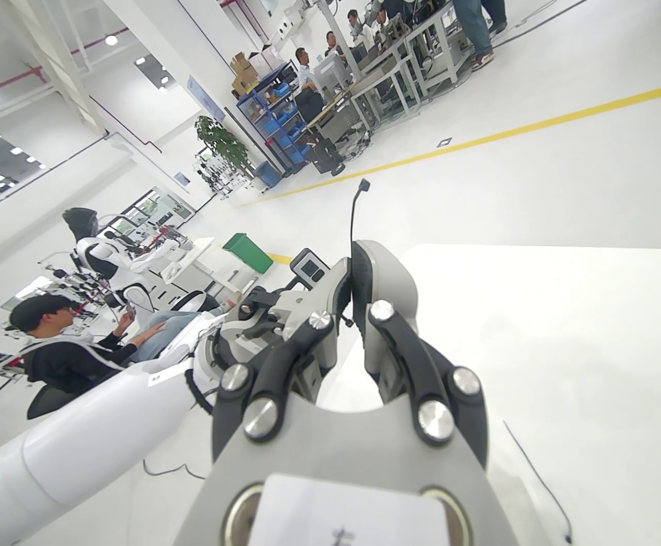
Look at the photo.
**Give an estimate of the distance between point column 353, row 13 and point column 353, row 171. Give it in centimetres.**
~209.3 centimetres

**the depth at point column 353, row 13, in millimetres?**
3100 millimetres, roughly.

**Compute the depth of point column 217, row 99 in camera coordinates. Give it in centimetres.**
Its depth is about 412.8 centimetres.

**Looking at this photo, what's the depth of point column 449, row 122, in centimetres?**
The camera is 254.6 centimetres from point column 449, row 122.

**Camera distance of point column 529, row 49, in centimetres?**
It's about 256.3 centimetres away.

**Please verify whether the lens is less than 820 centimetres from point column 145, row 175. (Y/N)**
Y.

